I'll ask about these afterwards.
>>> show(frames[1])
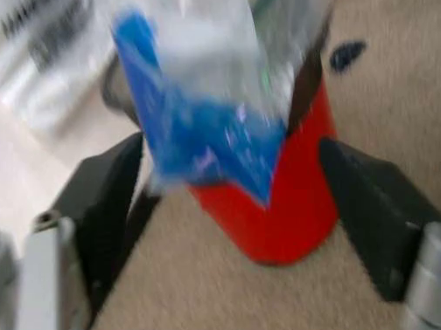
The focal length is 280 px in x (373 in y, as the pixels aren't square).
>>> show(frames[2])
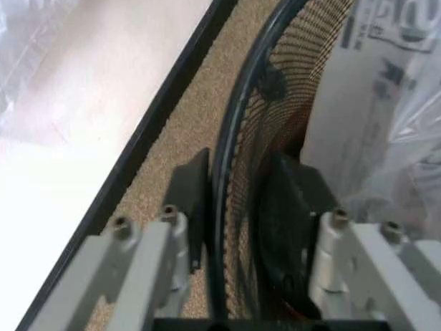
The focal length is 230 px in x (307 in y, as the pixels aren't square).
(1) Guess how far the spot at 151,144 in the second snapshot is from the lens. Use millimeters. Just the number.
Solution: 382
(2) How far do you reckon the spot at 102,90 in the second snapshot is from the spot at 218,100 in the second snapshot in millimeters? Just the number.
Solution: 182
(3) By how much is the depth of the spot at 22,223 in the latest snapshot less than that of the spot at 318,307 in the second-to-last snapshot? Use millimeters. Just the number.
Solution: 88
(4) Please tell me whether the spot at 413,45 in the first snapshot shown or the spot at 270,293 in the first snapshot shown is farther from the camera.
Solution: spot at 413,45 in the first snapshot shown
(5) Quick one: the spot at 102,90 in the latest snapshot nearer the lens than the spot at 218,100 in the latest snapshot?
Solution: yes
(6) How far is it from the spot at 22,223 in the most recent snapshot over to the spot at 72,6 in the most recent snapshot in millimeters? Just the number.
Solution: 190
